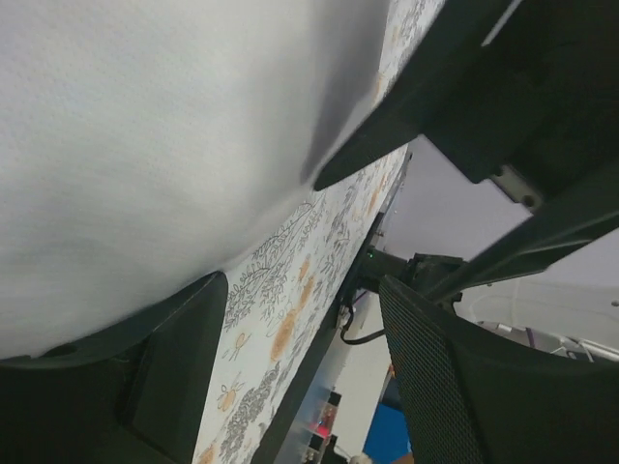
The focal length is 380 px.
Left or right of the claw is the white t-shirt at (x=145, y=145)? left
